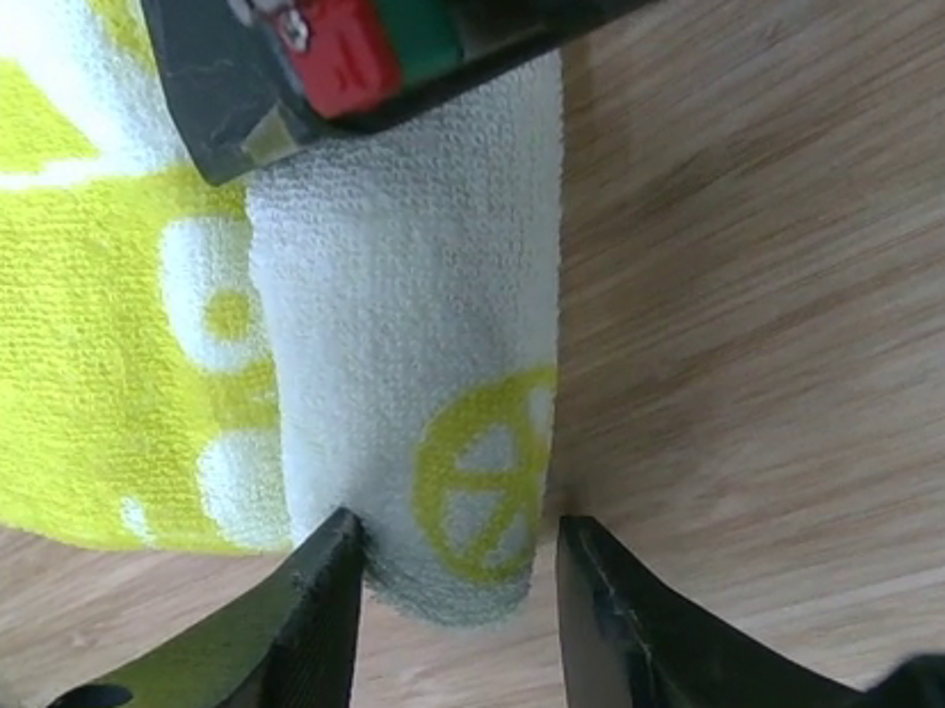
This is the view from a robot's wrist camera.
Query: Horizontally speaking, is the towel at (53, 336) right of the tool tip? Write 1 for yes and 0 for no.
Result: 0
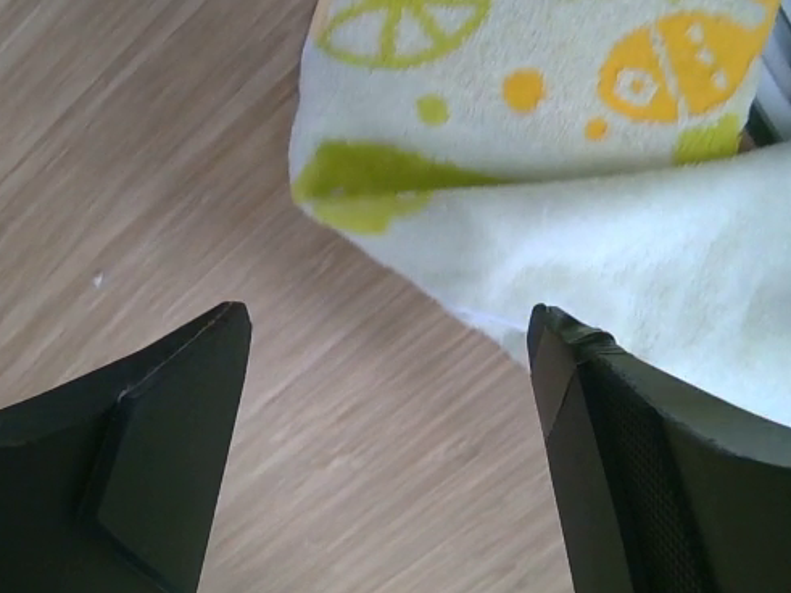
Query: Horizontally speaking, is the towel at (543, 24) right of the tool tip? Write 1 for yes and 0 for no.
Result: 1
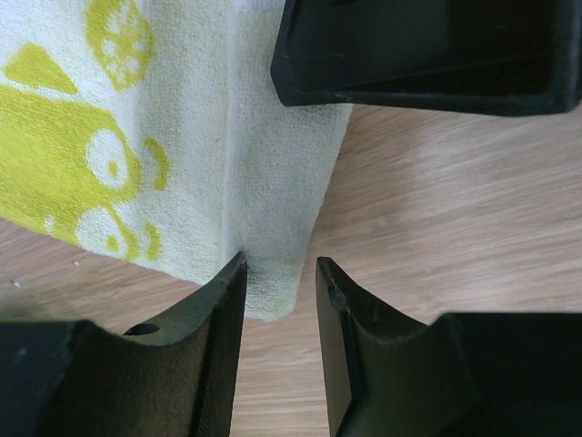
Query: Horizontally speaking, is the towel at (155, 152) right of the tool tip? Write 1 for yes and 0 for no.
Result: 0
